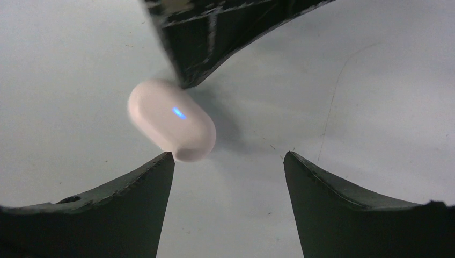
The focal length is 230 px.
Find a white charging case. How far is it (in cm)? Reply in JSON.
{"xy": [168, 116], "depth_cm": 15.4}
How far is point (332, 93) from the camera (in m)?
0.187
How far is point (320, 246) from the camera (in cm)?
9.2
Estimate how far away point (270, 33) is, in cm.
17.8
